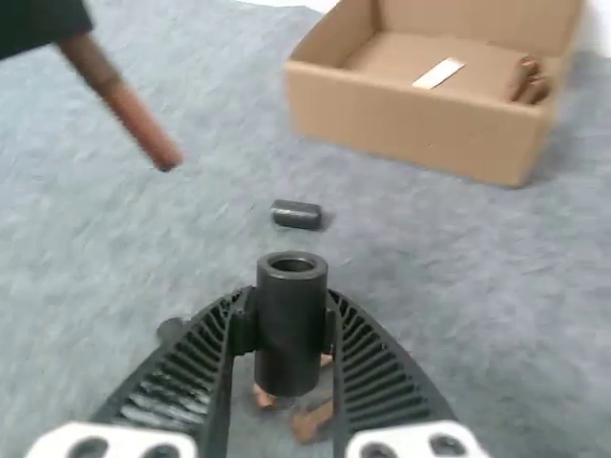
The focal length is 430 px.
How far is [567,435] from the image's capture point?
213 millimetres

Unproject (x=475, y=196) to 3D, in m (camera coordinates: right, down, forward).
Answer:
(0.116, -0.024, 0.311)

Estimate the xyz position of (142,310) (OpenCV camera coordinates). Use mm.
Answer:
(-114, 54, 285)

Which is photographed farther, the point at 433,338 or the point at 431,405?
the point at 433,338

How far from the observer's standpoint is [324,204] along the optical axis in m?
0.322

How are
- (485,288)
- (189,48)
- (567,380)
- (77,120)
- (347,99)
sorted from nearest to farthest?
(567,380)
(485,288)
(347,99)
(77,120)
(189,48)

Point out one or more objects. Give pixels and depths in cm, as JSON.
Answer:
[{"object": "upright black tube sleeve", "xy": [288, 319], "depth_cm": 12.0}]

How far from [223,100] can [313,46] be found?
10.6cm

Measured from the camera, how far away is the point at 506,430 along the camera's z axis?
218 millimetres

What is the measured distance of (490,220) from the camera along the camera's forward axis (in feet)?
0.972

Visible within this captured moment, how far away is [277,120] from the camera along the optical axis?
0.389m

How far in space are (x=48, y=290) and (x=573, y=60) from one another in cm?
47.7

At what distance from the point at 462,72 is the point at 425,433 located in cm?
38.7

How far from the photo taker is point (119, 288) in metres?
0.298

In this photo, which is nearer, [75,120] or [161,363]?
[161,363]

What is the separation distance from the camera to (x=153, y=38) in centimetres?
50.8

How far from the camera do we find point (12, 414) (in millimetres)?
252
